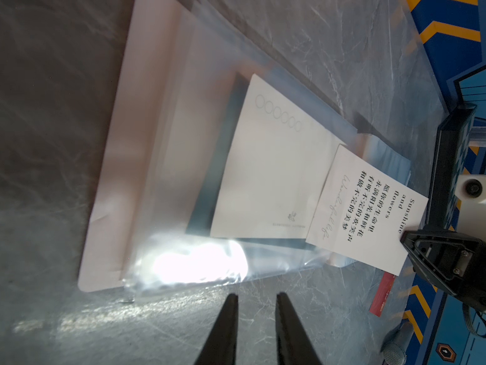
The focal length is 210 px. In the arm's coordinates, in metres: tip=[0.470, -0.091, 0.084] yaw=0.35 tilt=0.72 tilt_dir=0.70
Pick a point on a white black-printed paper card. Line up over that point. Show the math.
White black-printed paper card: at (368, 208)
Spot straight below the gripper: (199, 246)
Gap right in the picture ≈ 0.182 m
Gap up in the picture ≈ -0.007 m, ignoring height (the point only appears above the landing spot because of the viewpoint)
Picture right, in the arm's axes = (cos(yaw), sin(yaw)) = (cos(0.35), sin(0.35)) = (0.939, 0.343)
Picture up, in the arm's axes = (-sin(yaw), cos(yaw)) = (-0.343, 0.939)
Move = gap right × picture right + gap up × picture up = 0.182 × (0.939, 0.343) + (-0.007) × (-0.343, 0.939) = (0.173, 0.056) m
Target = tip + move = (0.470, -0.091) + (0.173, 0.056) = (0.643, -0.035) m
Distance to move = √(0.173² + 0.056²) = 0.182 m
Already lined up (within 0.02 m)? 0.182 ≥ 0.02, so no
